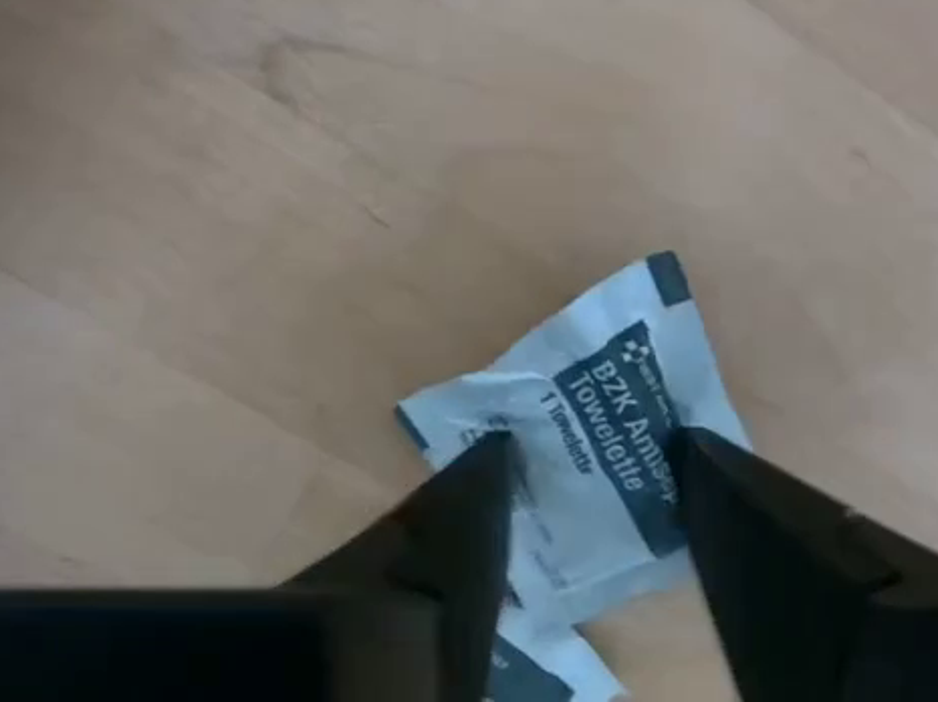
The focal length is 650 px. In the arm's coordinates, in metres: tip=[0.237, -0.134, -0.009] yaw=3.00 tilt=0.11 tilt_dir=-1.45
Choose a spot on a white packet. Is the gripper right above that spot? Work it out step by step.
White packet: at (604, 378)
Going straight down, the gripper lands at: (594, 453)
Gap right in the image ~ 0.000 m
Gap up in the image ~ 0.015 m
Image right, in the arm's axes = (cos(yaw), sin(yaw)) = (cos(3.00), sin(3.00)) = (-0.990, 0.141)
Image up, in the arm's axes = (-sin(yaw), cos(yaw)) = (-0.141, -0.990)
Move = gap right * image right + gap up * image up = 0.000 * (-0.990, 0.141) + 0.015 * (-0.141, -0.990) = (-0.002, -0.015) m
Goal = tip + move = (0.237, -0.134) + (-0.002, -0.015) = (0.235, -0.149) m
Length of the move = sqrt((-0.002)**2 + (-0.015)**2) = 0.015 m
Lined up (within 0.02 m)? 0.015 < 0.02, so yes
